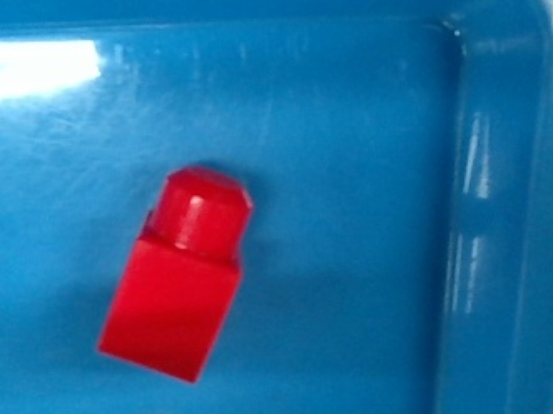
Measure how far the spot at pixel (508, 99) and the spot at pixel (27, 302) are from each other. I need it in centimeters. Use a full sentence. The estimated distance from the spot at pixel (27, 302) to the spot at pixel (508, 99) is 16.0 centimeters.
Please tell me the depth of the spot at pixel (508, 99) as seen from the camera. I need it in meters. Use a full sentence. From the lens, the spot at pixel (508, 99) is about 0.191 meters away.
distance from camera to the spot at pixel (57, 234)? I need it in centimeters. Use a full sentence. Along the camera's viewing axis, the spot at pixel (57, 234) is 20.3 centimeters out.
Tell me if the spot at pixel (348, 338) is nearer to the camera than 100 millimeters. no
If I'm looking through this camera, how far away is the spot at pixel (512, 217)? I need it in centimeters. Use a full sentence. The camera is separated from the spot at pixel (512, 217) by 19.4 centimeters.
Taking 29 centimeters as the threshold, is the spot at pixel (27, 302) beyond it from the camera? no
